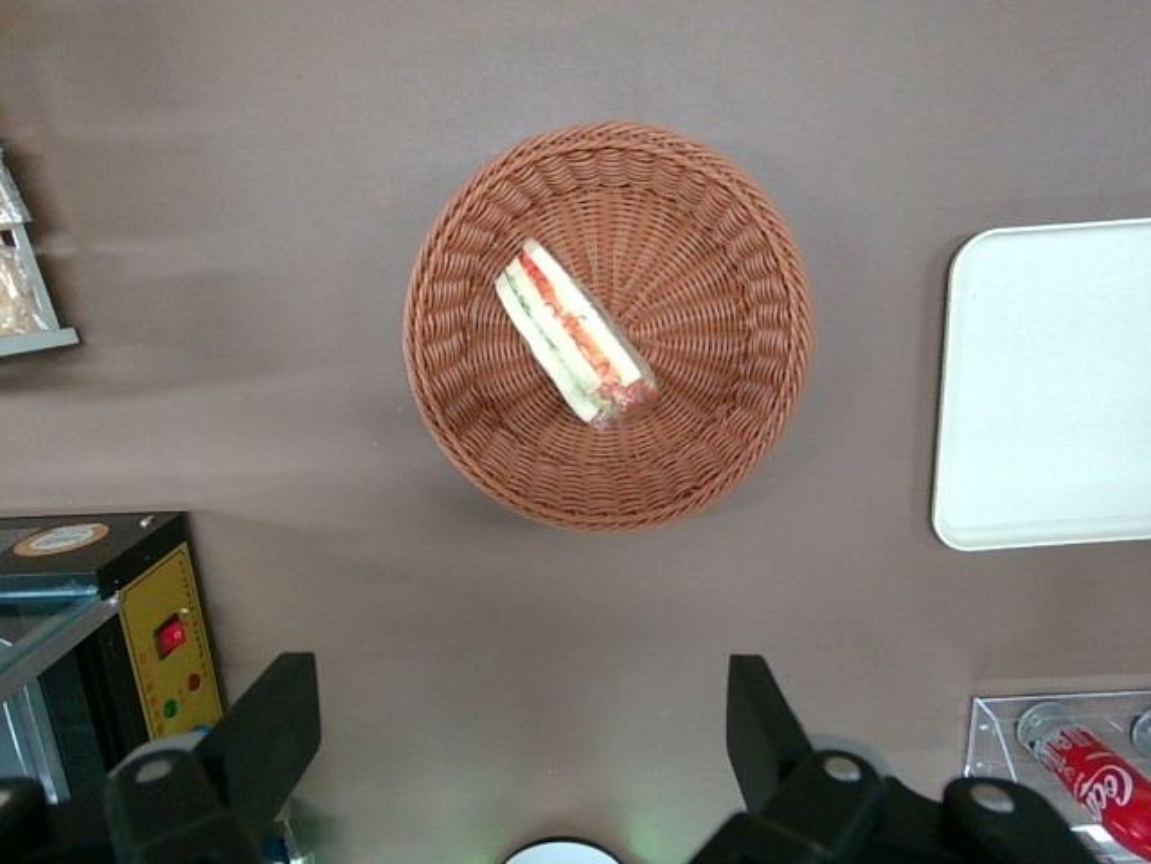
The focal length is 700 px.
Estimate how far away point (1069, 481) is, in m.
0.588
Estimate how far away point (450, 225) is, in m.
0.477
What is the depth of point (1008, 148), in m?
0.518
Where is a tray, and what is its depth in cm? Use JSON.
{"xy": [1045, 405], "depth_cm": 57.0}
